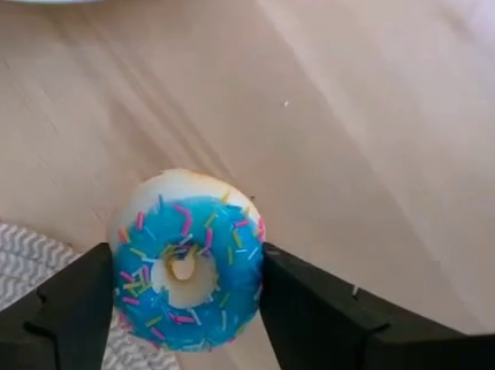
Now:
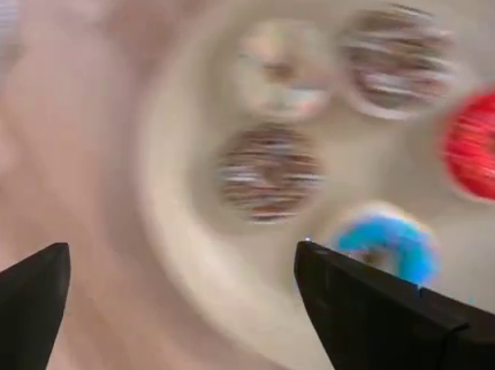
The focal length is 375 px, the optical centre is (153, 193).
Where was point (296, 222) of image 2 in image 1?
out of view
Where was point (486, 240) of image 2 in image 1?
out of view
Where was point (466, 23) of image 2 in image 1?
out of view
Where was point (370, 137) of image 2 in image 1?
out of view
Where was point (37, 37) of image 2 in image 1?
out of view
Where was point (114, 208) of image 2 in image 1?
out of view
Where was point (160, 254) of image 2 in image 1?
out of view
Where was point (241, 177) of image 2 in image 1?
out of view
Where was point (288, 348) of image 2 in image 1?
out of view
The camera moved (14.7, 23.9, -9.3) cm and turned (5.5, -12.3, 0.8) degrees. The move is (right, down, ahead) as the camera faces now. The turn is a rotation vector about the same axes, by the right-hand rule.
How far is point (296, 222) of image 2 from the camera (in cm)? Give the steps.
Match in image 1: out of view, so can't triangulate
Depth ≈ 19.4 cm
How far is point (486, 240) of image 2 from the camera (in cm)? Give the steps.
Match in image 1: out of view, so can't triangulate
Depth ≈ 17.5 cm
